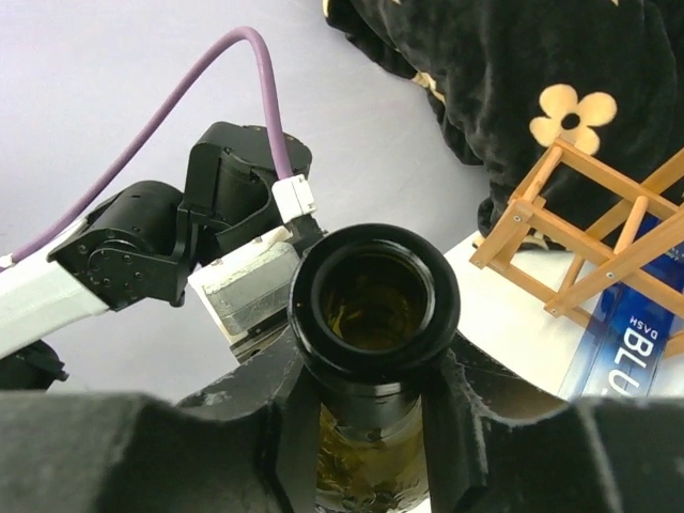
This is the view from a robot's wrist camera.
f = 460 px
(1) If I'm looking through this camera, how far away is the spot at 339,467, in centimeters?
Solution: 14.5
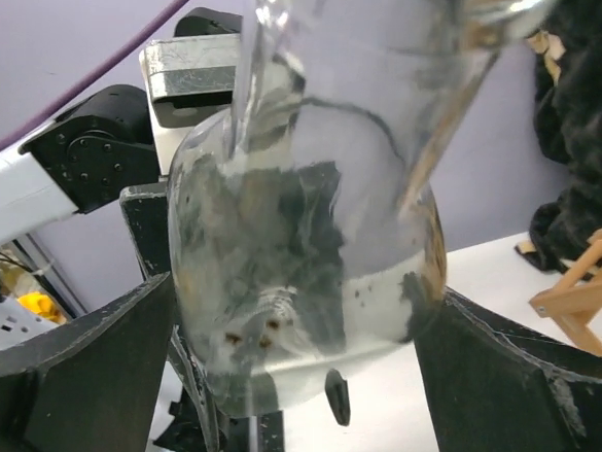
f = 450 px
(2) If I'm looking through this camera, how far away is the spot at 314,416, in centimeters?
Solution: 55.7
